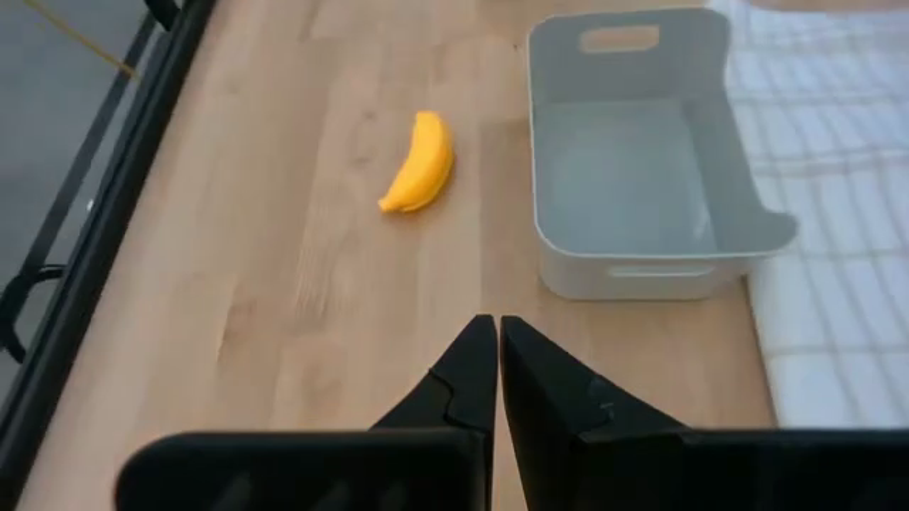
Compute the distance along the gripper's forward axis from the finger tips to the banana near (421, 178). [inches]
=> about 9.6 in
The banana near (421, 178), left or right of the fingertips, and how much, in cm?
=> left by 3.9 cm
